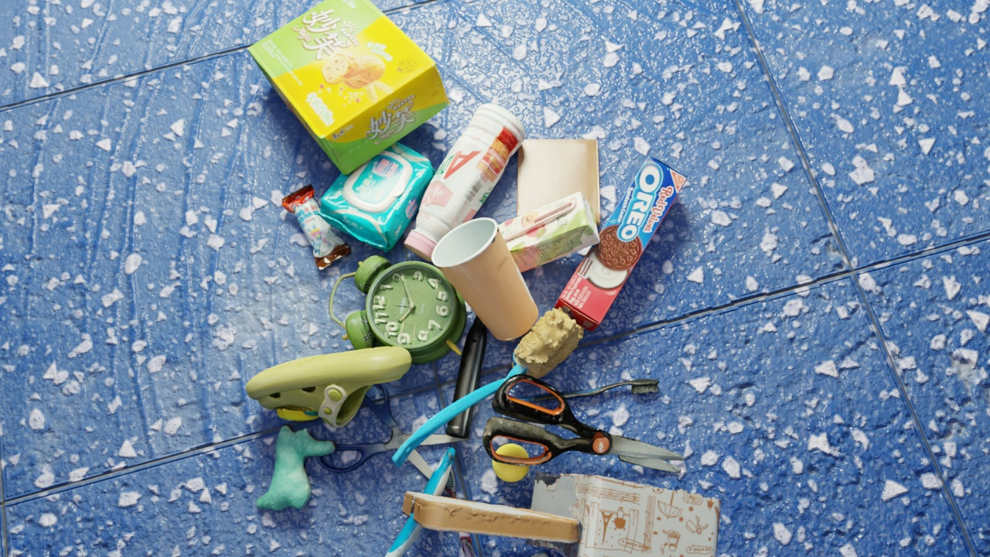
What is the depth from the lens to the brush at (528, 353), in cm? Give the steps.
Opposite edges: (398, 465), (566, 313)
Real span across the line of sight: about 24.2 cm
Span in pixels = sqrt((566 - 398)^2 + (465 - 313)^2) = 227 px
Focal length: about 710 px
Distance = focal length * real span / span in pixels = 710 * 24.2 / 227 = 75.7 cm
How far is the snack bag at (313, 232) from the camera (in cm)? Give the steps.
Opposite edges: (295, 191), (334, 261)
Real span across the line of sight: about 9.6 cm
Span in pixels = sqrt((334 - 295)^2 + (261 - 191)^2) = 80 px
Distance = focal length * real span / span in pixels = 710 * 9.6 / 80 = 85.2 cm
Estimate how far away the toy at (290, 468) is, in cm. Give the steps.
Opposite edges: (305, 429), (279, 510)
Real span across the line of sight: about 9.3 cm
Span in pixels = sqrt((305 - 279)^2 + (510 - 429)^2) = 85 px
Distance = focal length * real span / span in pixels = 710 * 9.3 / 85 = 77.7 cm
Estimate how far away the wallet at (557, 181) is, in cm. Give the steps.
Opposite edges: (596, 140), (596, 223)
Real span across the line of sight: about 10.1 cm
Span in pixels = 223 - 140 = 83 px
Distance = focal length * real span / span in pixels = 710 * 10.1 / 83 = 86.4 cm
